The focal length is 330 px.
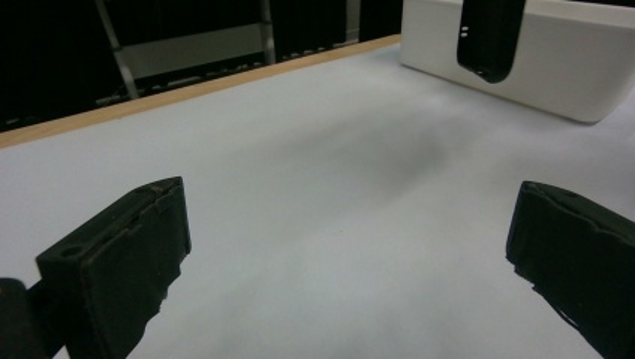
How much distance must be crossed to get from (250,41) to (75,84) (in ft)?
2.772

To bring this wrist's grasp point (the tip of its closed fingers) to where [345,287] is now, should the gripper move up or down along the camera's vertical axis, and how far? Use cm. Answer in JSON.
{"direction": "down", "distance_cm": 5.4}

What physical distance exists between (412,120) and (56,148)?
14.07 inches

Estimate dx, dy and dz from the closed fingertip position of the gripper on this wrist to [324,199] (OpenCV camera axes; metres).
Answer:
(-0.004, 0.008, 0.134)

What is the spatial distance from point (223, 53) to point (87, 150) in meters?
1.562

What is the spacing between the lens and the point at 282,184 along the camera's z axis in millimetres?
262

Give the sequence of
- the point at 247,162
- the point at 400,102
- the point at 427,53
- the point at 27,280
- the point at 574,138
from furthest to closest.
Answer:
the point at 427,53 → the point at 400,102 → the point at 574,138 → the point at 247,162 → the point at 27,280

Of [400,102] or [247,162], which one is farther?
[400,102]

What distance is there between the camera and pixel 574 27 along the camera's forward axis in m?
0.303

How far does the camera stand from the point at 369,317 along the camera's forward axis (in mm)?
172

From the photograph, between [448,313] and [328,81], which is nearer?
[448,313]

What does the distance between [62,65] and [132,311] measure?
5.518 feet

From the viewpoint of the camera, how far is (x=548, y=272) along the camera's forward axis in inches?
3.05

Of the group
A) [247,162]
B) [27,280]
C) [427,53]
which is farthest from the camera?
[427,53]

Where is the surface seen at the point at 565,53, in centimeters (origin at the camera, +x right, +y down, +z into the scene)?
(24.3, -12.5, 31.7)

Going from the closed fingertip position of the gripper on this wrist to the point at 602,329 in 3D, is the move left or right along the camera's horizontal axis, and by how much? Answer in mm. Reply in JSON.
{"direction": "right", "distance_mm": 48}

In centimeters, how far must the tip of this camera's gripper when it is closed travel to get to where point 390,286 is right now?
9.6

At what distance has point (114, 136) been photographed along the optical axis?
33.0 centimetres

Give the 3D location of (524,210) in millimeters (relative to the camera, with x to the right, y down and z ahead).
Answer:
(53, 8, 83)

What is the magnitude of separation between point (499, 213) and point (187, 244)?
0.220 metres

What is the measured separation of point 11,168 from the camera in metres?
0.285

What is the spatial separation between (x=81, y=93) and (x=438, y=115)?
1.587 meters

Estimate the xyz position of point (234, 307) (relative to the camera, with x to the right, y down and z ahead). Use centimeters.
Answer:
(-4.5, 7.0, 17.7)

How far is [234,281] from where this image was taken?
0.190 m

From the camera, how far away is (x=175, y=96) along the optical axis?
0.459 m

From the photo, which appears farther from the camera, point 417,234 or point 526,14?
point 526,14

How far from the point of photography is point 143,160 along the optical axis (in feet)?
0.958
